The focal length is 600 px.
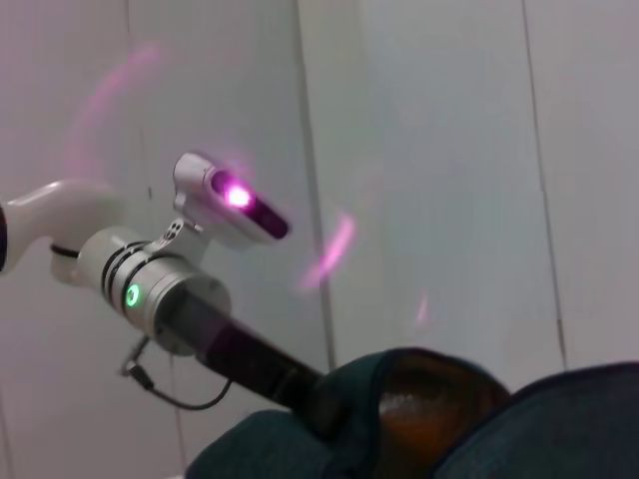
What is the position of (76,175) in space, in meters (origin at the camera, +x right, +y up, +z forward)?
(-0.551, 0.146, 1.343)

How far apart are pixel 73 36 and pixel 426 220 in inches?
37.05

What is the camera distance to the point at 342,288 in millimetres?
1264

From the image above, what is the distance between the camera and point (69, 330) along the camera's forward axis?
4.440 ft

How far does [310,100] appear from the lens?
1.343m

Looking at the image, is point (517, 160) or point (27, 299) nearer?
point (517, 160)

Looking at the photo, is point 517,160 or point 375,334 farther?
point 375,334

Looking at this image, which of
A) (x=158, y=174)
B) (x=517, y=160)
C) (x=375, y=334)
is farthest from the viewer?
(x=158, y=174)

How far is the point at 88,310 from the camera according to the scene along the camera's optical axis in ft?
4.458

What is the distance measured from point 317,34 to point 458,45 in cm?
57.3

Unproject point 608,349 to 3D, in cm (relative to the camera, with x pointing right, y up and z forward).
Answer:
(25.9, -10.0, 56.0)

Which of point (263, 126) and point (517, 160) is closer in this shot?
point (517, 160)

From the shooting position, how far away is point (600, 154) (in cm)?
53.4

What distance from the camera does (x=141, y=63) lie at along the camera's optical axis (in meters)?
1.353

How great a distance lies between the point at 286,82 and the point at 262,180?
0.761 ft

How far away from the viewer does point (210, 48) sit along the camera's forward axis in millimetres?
1373

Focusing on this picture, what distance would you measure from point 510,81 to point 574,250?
0.623 feet

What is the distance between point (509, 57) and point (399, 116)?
25.7 cm

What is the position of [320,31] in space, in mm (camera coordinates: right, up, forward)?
(-11, 413, 1194)

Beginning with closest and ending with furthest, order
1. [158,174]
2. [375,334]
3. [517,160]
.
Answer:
[517,160], [375,334], [158,174]

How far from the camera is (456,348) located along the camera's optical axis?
812 millimetres

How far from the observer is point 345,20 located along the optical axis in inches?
41.65

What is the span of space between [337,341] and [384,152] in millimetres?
579
